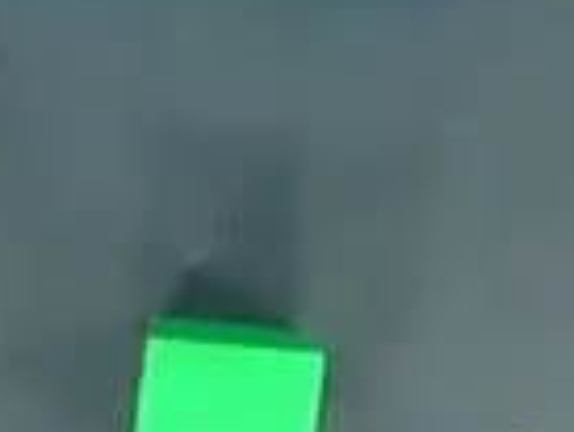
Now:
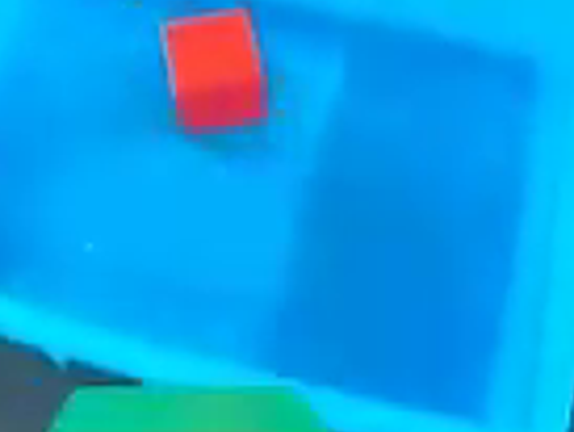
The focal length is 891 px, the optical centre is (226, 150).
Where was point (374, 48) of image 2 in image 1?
out of view
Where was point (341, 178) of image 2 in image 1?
out of view
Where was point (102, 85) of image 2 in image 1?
out of view
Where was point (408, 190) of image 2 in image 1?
out of view
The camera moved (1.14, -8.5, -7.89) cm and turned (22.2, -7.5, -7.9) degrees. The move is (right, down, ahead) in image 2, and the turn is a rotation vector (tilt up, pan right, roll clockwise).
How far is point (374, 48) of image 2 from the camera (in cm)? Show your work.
Same point in image 1: out of view, so can't triangulate
Estimated depth ≈ 32.2 cm
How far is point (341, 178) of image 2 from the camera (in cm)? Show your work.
Same point in image 1: out of view, so can't triangulate
Estimated depth ≈ 30.1 cm
